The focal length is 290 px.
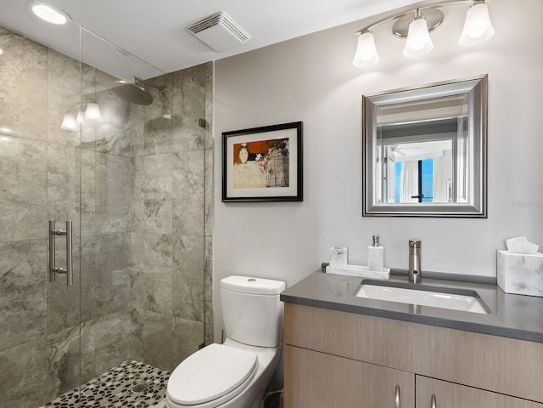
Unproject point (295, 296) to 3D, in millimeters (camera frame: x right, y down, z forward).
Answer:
(101, 386, 1222)

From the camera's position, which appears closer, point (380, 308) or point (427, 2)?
point (380, 308)

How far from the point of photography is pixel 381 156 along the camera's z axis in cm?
158

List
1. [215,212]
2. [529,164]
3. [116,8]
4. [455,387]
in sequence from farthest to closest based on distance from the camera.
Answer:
[215,212], [116,8], [529,164], [455,387]

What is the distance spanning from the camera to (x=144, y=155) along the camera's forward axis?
5.64 ft

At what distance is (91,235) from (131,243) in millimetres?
230

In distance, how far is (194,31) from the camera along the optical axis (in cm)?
171

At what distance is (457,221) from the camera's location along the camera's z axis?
4.68 feet

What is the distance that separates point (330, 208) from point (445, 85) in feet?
2.76

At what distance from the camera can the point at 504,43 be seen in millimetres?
1353

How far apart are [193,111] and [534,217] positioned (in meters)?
1.99

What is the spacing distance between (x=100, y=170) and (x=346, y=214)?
1.36 meters

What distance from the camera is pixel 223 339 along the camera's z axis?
2.05 metres

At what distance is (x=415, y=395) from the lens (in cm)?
101

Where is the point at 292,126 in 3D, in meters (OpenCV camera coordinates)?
(0.13, -0.48, 1.80)

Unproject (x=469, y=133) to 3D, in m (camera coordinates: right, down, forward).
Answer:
(0.96, -0.34, 1.41)

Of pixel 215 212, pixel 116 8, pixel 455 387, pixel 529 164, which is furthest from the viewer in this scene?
pixel 215 212

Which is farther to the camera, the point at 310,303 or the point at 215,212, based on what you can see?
the point at 215,212

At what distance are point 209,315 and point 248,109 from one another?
1.48 m

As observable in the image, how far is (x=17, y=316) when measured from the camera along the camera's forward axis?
157 centimetres

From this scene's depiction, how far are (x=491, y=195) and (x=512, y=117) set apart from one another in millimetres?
361

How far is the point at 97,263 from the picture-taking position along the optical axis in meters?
1.58
